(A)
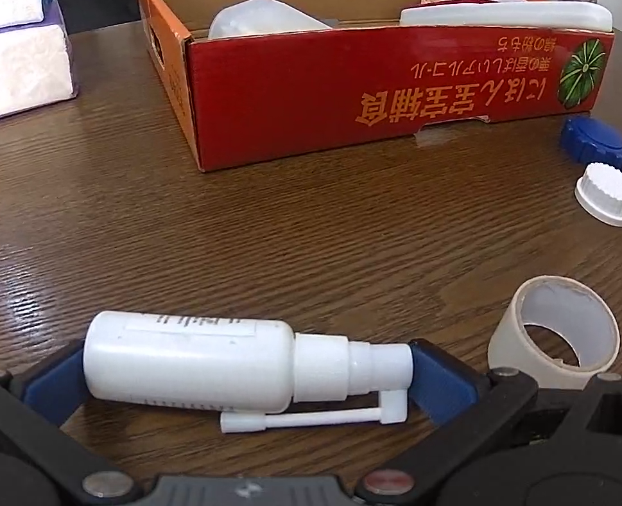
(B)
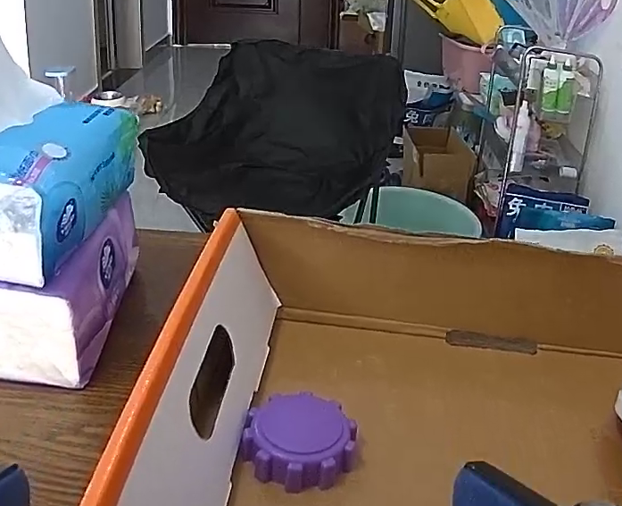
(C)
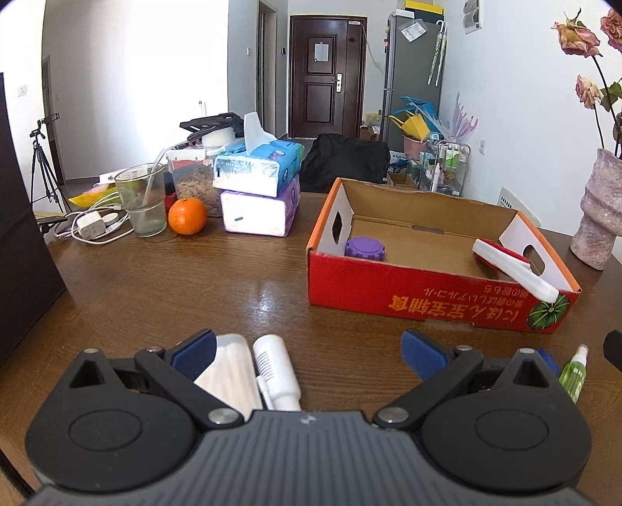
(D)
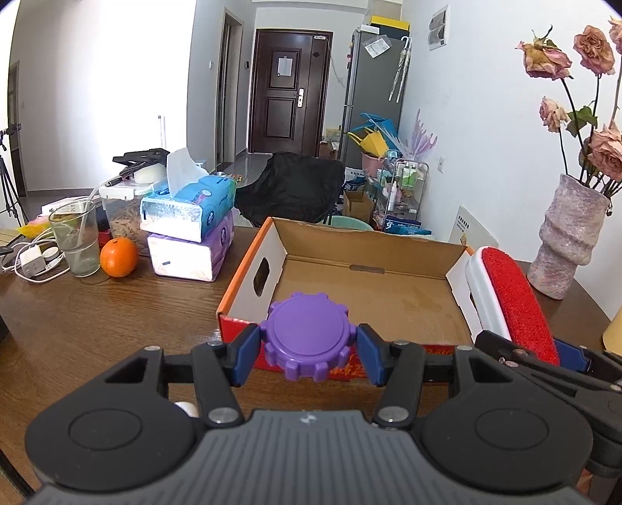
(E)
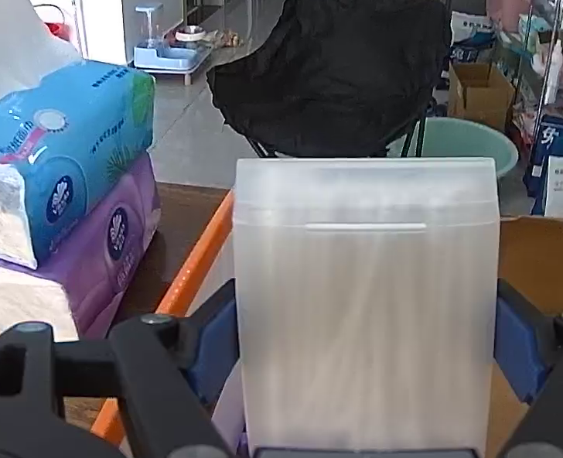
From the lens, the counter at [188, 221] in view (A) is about 8.1 inches away.
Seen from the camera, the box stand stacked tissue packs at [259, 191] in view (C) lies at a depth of 15.4 inches.
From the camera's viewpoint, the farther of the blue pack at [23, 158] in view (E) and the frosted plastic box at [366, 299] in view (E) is the blue pack.
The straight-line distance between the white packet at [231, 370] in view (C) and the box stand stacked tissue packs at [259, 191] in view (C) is 10.3 inches.
